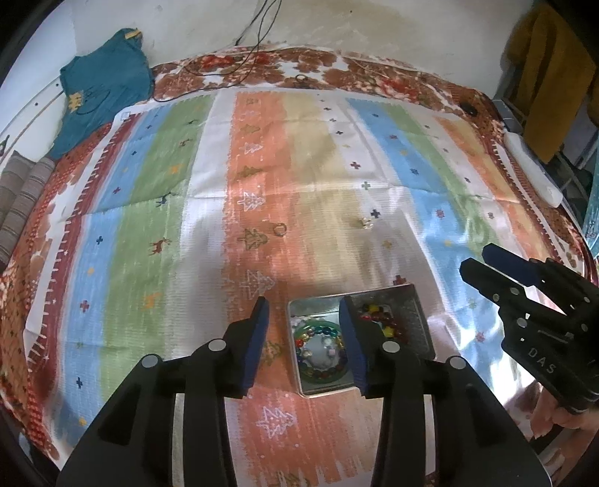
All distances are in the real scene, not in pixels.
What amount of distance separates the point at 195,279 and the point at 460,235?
0.445 m

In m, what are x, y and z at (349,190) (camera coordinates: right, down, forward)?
(0.076, -0.093, 0.370)

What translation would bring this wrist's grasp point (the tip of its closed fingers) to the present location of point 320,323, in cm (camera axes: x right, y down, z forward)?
(1.9, 5.3, 12.2)

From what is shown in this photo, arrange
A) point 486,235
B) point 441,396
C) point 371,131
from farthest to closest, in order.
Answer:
point 371,131
point 486,235
point 441,396

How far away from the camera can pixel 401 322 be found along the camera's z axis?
0.811 ft

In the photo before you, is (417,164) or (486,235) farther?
(417,164)

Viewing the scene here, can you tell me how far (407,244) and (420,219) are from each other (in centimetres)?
6.7

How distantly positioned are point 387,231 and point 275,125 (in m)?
0.327

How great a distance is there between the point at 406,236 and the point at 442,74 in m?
1.048

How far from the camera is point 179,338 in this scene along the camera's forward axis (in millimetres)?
223

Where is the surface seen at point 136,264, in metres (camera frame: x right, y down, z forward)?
(-0.237, 0.024, 0.263)

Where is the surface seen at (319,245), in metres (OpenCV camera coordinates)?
(0.022, -0.002, 0.317)

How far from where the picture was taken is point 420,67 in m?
0.722

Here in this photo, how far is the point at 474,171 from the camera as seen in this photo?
494mm

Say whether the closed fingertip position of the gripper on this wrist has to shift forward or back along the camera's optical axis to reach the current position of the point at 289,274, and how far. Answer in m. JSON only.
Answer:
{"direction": "forward", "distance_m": 0.161}

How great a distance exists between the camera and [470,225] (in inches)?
14.80

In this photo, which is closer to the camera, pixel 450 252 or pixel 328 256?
pixel 328 256

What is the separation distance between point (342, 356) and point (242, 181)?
300 millimetres

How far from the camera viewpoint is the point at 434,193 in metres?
0.400

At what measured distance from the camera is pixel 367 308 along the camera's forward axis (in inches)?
10.49

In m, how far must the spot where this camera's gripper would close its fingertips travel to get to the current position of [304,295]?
0.150

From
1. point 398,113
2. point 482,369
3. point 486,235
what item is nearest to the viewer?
point 482,369

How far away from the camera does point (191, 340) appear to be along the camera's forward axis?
0.224 m

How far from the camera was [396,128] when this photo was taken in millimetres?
522

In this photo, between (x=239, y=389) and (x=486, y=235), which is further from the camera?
(x=486, y=235)

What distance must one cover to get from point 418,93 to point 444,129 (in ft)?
0.714

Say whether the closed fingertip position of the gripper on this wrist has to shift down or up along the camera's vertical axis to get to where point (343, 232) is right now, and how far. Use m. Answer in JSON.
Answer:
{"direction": "up", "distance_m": 0.057}
